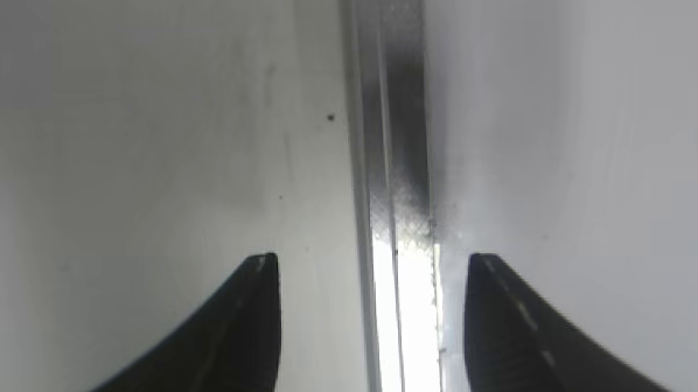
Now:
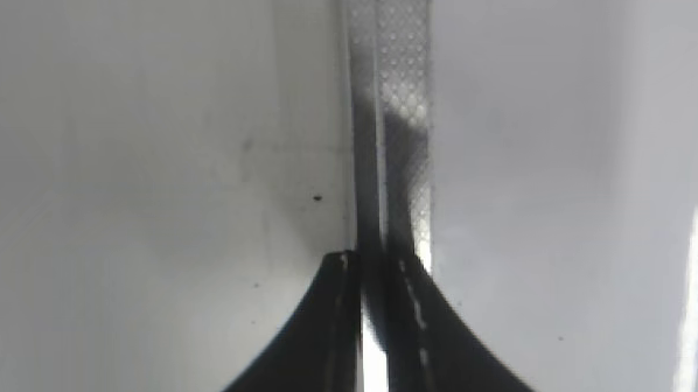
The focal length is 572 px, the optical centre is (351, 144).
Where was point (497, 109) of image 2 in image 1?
[478, 48]
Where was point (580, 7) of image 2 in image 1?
out of view
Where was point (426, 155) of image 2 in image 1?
[419, 86]
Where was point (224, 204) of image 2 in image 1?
[254, 130]
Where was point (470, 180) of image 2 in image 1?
[457, 108]
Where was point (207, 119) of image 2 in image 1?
[240, 58]
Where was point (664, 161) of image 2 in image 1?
[621, 93]
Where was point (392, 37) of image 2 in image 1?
out of view
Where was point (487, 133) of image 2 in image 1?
[470, 68]
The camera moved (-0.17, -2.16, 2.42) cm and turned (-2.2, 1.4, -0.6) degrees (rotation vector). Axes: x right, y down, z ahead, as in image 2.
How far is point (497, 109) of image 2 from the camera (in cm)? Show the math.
Match in image 1: (478, 48)
Lens distortion: small
With the camera's turn undone = (478, 48) rotated by (2.2, -1.4, 0.6) degrees = (465, 27)
Shift in y = 27 − 109 = -82 px
Pixels from centre = 27 − 144 = -117 px
Depth = (focal length × move down − pixels from centre × move ahead) ÷ shift = (572 × (-2.16) − (-117) × 2.42) ÷ (-82) = (-1235.52 − (-283.14)) ÷ (-82) = -952.38 ÷ (-82) = 11.6 cm
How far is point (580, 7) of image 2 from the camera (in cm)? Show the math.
Match in image 1: out of view, so can't triangulate
Depth ≈ 11.3 cm
